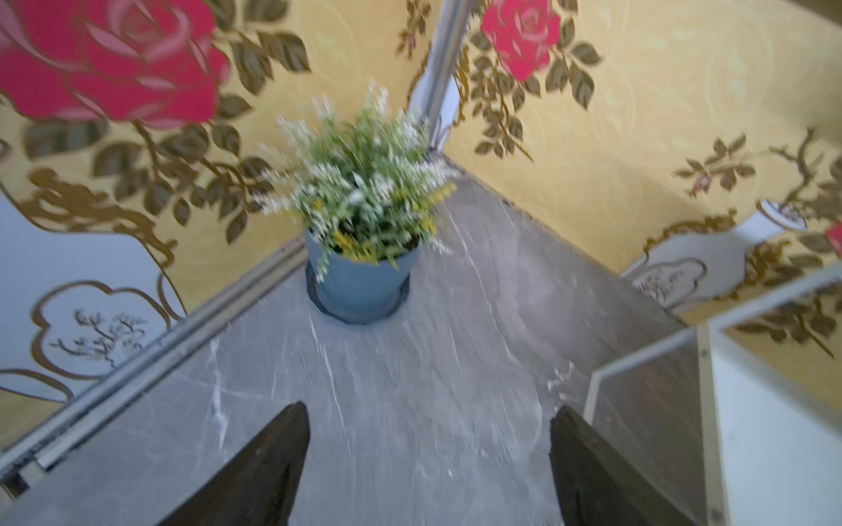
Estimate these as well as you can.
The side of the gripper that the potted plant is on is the left.
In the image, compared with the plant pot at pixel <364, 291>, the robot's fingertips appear lower.
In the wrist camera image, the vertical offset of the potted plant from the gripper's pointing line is 1.0 in up.
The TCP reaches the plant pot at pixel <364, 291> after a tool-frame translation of 2.4 in left, 3.3 in down and 7.8 in forward.
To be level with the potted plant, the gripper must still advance 6.9 in.
